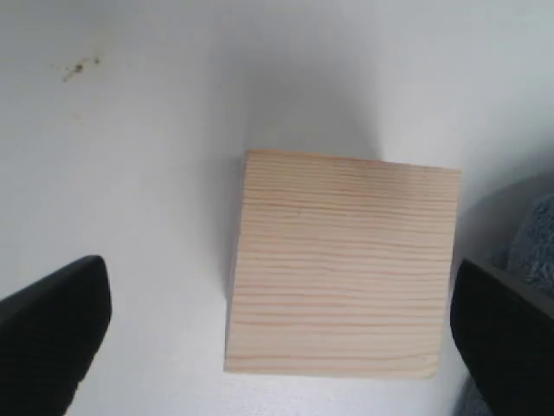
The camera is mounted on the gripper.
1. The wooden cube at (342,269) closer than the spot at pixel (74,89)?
Yep.
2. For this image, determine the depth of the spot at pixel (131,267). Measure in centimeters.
22.3 cm.
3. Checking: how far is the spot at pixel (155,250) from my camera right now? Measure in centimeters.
22.4 cm.
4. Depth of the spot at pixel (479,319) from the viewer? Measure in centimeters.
10.7 cm.
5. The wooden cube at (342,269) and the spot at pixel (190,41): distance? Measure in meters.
0.144 m.
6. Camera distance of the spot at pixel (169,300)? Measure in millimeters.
226 mm.
